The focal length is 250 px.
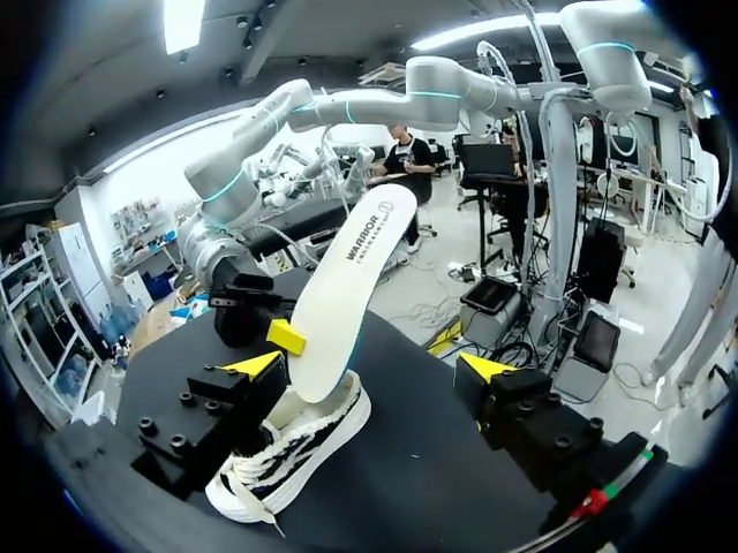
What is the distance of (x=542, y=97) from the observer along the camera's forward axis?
1.600 ft

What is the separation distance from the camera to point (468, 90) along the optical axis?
0.426 metres

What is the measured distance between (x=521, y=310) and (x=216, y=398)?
1266mm

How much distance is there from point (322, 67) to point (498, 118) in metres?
4.773

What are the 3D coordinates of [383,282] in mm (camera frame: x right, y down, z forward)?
(101, 100, 2043)

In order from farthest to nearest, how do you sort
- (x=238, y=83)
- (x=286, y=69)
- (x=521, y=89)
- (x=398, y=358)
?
(x=286, y=69)
(x=238, y=83)
(x=521, y=89)
(x=398, y=358)

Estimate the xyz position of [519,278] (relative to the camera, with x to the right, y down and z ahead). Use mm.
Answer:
(743, 37, 1064)

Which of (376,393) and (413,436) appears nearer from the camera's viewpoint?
(413,436)

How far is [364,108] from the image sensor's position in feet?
1.594

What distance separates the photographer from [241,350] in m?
0.427

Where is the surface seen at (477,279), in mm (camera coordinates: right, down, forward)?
(837, 67, 1790)

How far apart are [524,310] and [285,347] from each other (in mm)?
1189

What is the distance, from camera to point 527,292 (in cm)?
103.2

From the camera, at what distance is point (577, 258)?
0.961 meters

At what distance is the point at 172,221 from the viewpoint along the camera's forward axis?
3.139 meters

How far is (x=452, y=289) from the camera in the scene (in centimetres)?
176.5

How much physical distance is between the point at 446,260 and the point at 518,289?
3.703 ft

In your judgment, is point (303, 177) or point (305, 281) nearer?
point (305, 281)

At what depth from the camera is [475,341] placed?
106.7 centimetres

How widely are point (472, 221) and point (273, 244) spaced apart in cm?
251.4

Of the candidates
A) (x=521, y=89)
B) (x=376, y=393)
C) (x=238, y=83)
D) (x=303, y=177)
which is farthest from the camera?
(x=238, y=83)

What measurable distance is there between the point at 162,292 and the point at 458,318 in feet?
13.358

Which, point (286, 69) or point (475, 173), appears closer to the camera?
point (475, 173)
